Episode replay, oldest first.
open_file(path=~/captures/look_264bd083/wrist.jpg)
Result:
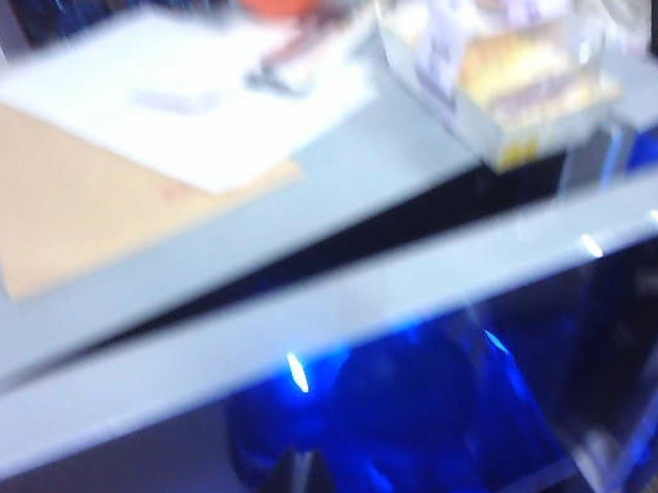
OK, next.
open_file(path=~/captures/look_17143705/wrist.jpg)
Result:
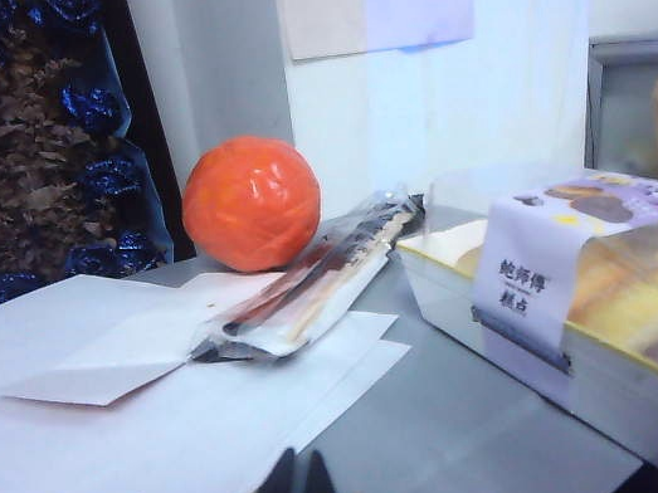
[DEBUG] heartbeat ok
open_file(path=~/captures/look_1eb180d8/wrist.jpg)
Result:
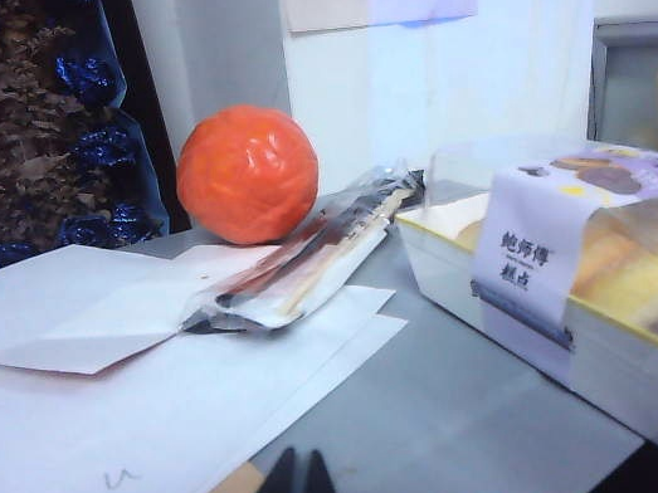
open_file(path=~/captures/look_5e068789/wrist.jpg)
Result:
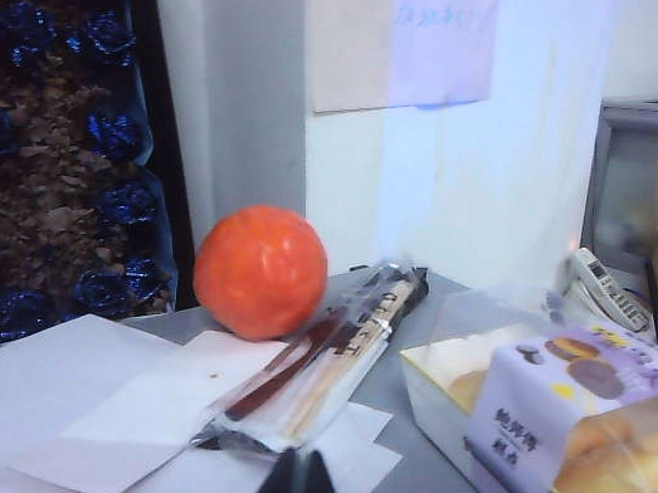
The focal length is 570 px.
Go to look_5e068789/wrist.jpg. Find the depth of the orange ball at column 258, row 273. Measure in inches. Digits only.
12.2
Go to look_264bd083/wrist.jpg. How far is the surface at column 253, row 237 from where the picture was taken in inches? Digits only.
10.5
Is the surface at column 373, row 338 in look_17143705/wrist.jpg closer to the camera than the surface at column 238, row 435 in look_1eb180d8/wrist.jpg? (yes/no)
no
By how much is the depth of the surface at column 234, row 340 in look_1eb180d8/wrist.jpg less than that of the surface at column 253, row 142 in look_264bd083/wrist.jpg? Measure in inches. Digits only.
4.0
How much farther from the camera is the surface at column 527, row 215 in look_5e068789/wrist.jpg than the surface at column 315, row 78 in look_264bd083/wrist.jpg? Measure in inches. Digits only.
19.5
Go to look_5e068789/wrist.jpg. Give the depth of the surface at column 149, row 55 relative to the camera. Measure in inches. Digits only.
20.8
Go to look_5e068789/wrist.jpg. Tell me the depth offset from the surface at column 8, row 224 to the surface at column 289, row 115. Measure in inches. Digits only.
3.7
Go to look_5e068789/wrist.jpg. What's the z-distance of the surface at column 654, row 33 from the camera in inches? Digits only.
52.0
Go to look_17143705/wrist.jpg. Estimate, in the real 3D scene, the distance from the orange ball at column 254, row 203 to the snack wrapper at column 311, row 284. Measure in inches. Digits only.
2.1
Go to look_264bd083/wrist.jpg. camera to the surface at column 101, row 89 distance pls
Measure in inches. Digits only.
14.6
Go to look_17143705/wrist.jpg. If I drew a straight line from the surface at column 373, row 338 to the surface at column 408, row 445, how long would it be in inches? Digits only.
2.7
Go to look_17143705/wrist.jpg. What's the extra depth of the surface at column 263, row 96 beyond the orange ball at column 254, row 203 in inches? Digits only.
10.7
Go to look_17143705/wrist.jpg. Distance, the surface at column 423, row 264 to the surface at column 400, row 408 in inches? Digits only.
2.4
